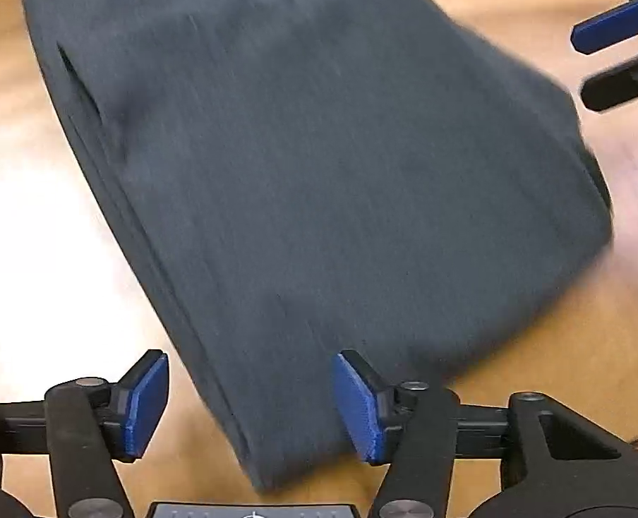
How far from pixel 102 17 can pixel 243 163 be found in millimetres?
119

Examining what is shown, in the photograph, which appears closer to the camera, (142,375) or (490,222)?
(142,375)

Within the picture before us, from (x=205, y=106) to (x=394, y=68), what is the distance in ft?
0.341

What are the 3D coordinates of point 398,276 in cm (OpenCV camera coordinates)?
(3.5, 0.8, 22.8)

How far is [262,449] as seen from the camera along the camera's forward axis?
0.189m

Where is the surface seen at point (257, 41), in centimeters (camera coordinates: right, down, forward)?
(-3.0, -11.2, 25.6)

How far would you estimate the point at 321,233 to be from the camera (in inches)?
8.89

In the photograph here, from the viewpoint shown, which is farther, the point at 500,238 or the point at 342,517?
the point at 500,238

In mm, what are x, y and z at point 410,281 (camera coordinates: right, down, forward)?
(40, 10, 229)

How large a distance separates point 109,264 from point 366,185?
4.80 inches

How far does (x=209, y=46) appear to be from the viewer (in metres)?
0.248

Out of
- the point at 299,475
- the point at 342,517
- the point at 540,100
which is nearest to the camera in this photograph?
the point at 342,517

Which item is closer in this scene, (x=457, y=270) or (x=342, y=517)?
(x=342, y=517)

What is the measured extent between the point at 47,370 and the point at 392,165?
0.181 m

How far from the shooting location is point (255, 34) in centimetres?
25.8

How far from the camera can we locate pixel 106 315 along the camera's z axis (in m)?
0.213

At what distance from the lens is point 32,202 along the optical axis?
223 millimetres

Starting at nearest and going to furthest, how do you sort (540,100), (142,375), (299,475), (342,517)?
1. (342,517)
2. (142,375)
3. (299,475)
4. (540,100)

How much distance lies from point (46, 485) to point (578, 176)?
29.6 cm

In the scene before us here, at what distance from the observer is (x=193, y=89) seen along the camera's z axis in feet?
0.779

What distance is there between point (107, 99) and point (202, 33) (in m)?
0.064

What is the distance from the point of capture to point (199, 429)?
0.202 m

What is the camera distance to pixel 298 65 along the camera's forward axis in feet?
0.842
